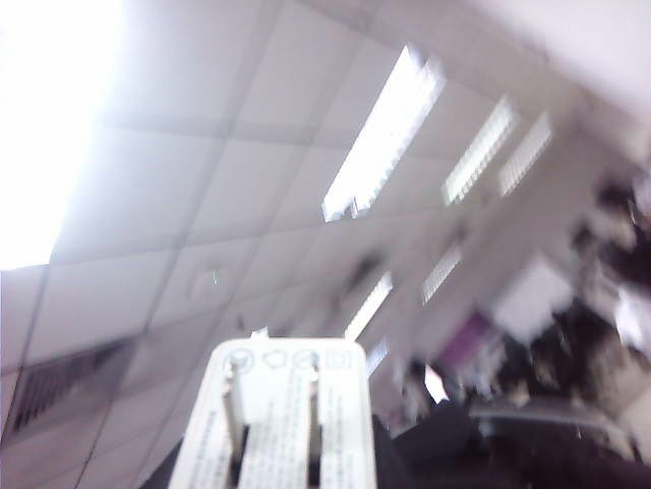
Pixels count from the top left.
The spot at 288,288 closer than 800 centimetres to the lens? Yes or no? yes
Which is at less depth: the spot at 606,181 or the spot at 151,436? the spot at 151,436
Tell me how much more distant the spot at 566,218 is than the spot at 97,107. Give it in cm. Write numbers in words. five hundred sixty centimetres
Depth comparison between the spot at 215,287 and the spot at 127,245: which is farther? the spot at 215,287
